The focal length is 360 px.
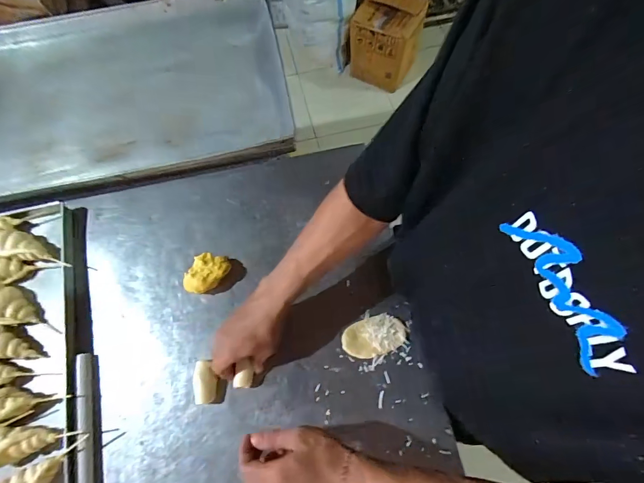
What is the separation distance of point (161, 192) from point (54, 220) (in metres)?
0.185

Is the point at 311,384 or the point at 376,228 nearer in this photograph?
the point at 376,228

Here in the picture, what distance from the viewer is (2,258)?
574mm

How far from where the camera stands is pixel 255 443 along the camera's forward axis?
420mm

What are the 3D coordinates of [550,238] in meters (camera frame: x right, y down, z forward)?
(0.151, -0.002, 0.236)

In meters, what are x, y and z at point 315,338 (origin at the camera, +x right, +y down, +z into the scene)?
(-0.010, 0.150, 0.556)

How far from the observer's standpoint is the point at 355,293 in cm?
57.6

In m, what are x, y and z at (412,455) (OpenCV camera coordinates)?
(0.125, 0.295, 0.494)

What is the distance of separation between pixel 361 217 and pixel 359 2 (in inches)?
59.92

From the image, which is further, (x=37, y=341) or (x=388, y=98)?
(x=388, y=98)

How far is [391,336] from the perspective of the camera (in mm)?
541

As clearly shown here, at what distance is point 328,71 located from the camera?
1732mm

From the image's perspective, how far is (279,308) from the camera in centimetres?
46.2

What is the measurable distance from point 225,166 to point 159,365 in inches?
14.12

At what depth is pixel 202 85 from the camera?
0.710 meters

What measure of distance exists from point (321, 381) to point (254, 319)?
15.5cm

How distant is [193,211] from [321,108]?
4.531 ft

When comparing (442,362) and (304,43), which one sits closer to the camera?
(442,362)

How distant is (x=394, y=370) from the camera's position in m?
0.535

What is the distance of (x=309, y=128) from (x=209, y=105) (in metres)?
1.007

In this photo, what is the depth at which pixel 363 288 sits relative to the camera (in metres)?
0.578

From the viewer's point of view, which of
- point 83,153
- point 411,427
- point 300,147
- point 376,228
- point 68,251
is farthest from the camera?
point 300,147

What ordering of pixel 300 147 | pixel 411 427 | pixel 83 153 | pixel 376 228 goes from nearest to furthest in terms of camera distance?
pixel 376 228
pixel 411 427
pixel 83 153
pixel 300 147
